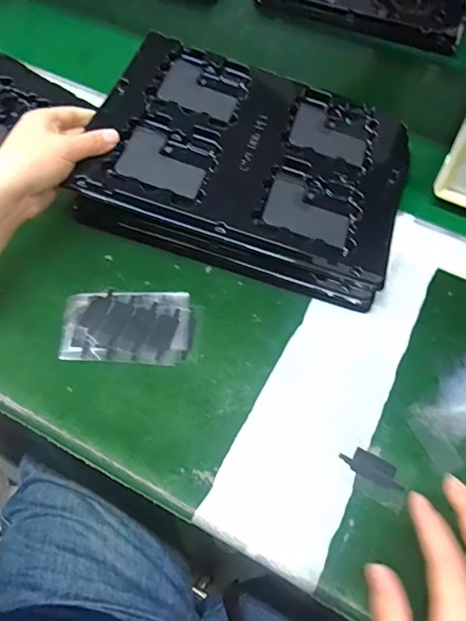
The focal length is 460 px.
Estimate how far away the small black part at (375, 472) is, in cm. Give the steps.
Opposite edges: (339, 455), (404, 488)
Real size ≈ 5.5 cm
Apparent size = √((404 − 339)² + (488 − 455)²) = 73 px
Distance = focal length × real size ÷ apparent size = 460 × 5.5 ÷ 73 = 34.7 cm
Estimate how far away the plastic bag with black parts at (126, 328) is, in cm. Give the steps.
Opposite edges: (62, 327), (194, 329)
Real size ≈ 11.4 cm
Apparent size = √((194 − 62)² + (329 − 327)²) = 132 px
Distance = focal length × real size ÷ apparent size = 460 × 11.4 ÷ 132 = 39.7 cm
